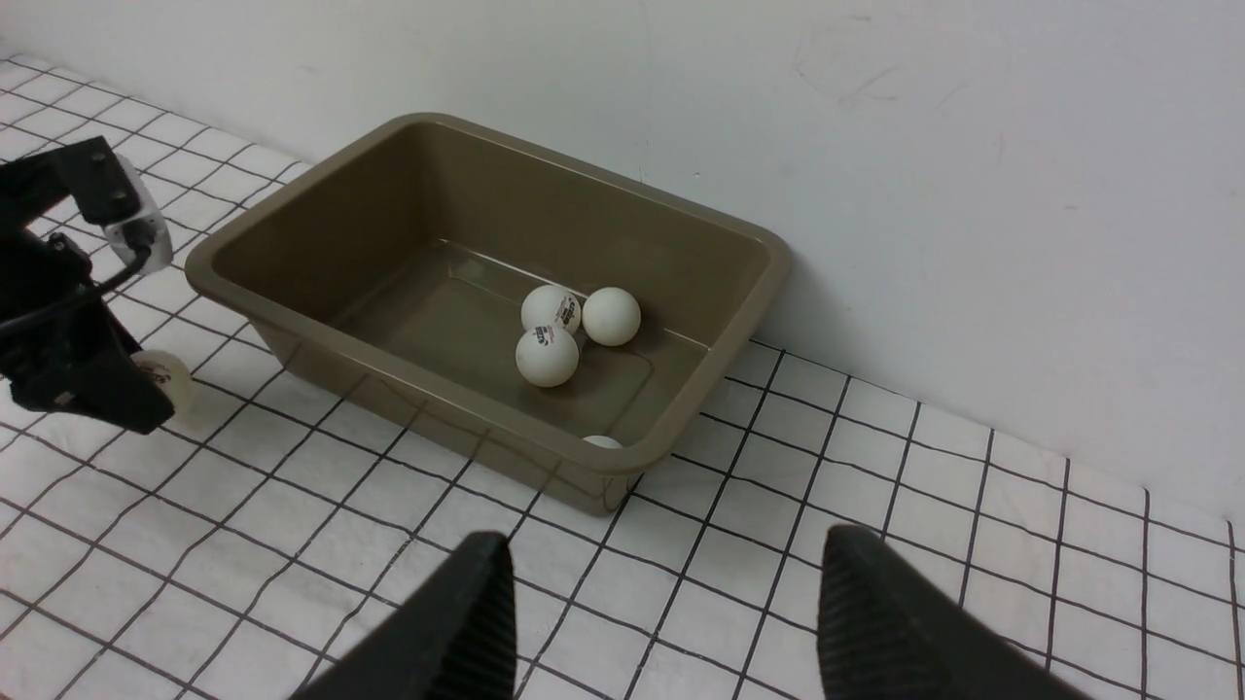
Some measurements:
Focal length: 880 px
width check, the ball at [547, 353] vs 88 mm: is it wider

No

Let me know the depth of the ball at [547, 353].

54.7 cm

